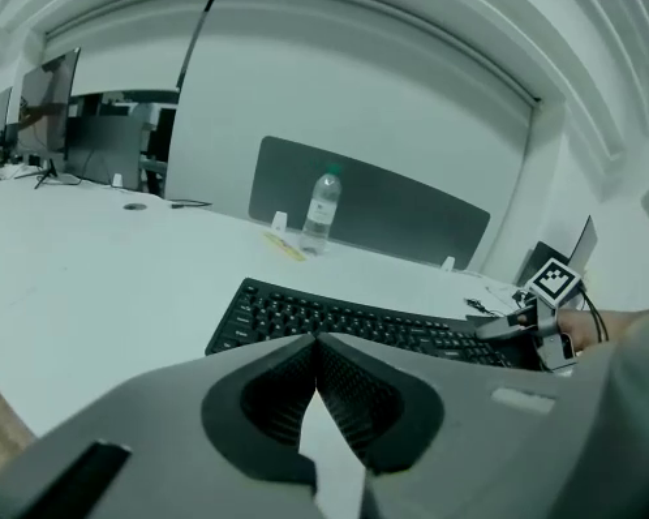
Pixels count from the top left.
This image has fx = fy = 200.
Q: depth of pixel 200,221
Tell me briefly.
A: From the lens, pixel 200,221 is about 0.464 m away.
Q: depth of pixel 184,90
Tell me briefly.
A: From the lens, pixel 184,90 is about 0.548 m away.
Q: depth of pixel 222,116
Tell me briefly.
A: From the lens, pixel 222,116 is about 0.622 m away.
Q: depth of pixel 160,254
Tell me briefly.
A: From the lens, pixel 160,254 is about 0.295 m away.
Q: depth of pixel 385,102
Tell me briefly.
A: From the lens, pixel 385,102 is about 0.631 m away.
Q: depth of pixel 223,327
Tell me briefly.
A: From the lens, pixel 223,327 is about 0.210 m away.
